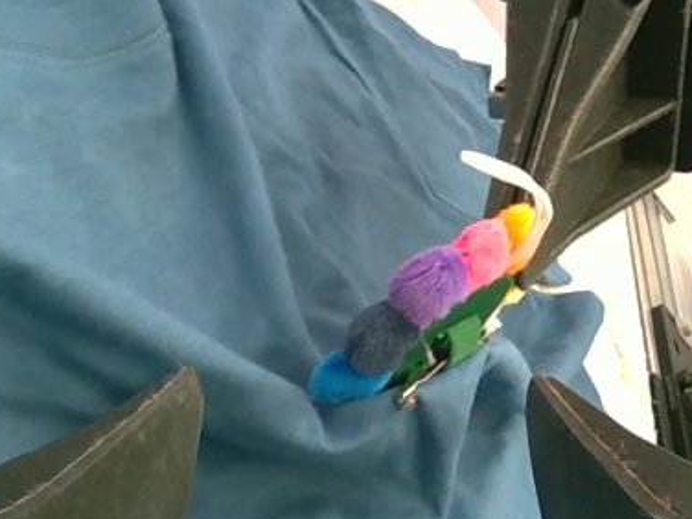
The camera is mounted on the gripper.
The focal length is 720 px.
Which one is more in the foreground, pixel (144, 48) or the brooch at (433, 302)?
The brooch at (433, 302) is nearer.

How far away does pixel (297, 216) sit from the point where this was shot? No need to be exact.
Its depth is about 11 in.

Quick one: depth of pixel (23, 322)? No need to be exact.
7 in, roughly.

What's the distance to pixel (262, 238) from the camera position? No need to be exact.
Around 9 in.

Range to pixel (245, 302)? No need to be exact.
Approximately 9 in.

